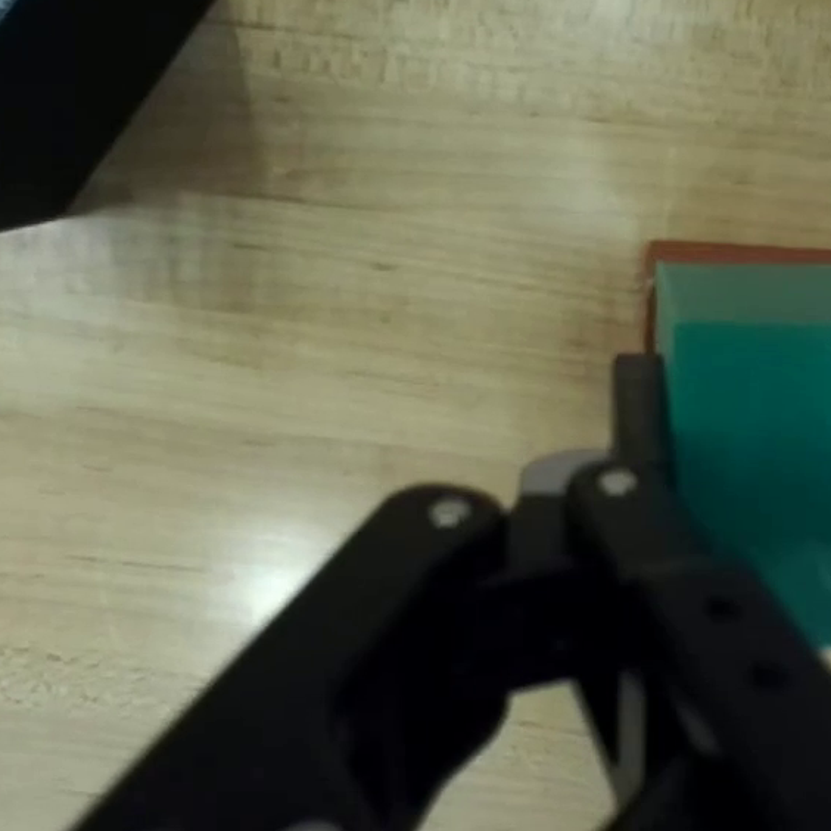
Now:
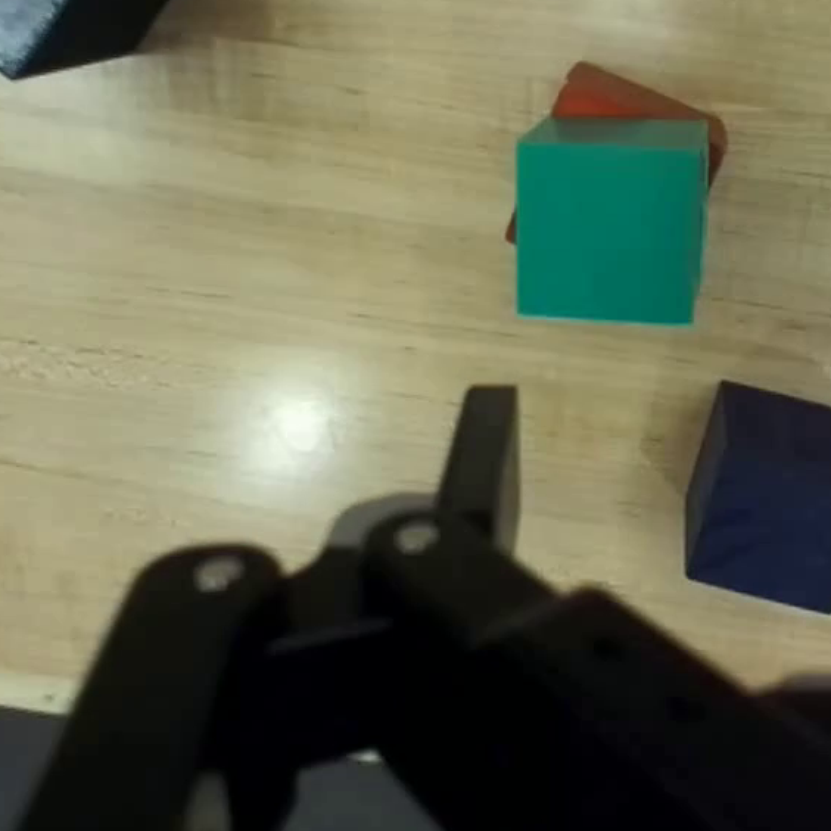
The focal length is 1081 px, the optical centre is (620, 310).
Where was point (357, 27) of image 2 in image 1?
[391, 174]
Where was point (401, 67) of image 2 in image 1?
[455, 230]
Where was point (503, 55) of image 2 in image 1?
[607, 210]
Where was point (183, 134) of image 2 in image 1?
[131, 333]
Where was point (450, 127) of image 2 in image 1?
[526, 316]
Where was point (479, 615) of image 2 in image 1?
on the gripper
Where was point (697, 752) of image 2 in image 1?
on the gripper
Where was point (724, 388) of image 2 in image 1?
out of view
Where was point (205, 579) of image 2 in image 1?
on the gripper
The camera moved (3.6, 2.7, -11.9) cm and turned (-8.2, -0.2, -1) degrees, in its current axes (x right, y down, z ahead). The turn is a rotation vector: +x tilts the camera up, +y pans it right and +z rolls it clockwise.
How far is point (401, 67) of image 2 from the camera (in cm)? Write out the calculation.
In image 1: (455, 230)
Lens distortion: small
Corrected for the turn = (455, 230) rotated by (8.2, 0.2, 1) degrees = (458, 69)
Parallax in x = 458 - 401 = 57 px
Pixels from centre = 458 - 620 = -162 px
Depth = (focal length * move right - pixels from centre * move ahead) / parallax = (1081 * 3.6 - (-162) * (-11.9)) / 57 = (3891.6 - 1927.8) / 57 = 1963.8 / 57 = 34.5 cm
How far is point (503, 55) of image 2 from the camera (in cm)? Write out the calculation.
In image 1: (607, 210)
Lens distortion: small
Corrected for the turn = (607, 210) rotated by (8.2, 0.2, 1) degrees = (614, 51)
Parallax in x = 614 - 503 = 111 px
Pixels from centre = 614 - 620 = -6 px
Depth = (focal length * move right - pixels from centre * move ahead) / parallax = (1081 * 3.6 - (-6) * (-11.9)) / 111 = (3891.6 - 71.4) / 111 = 3820.2 / 111 = 34.4 cm
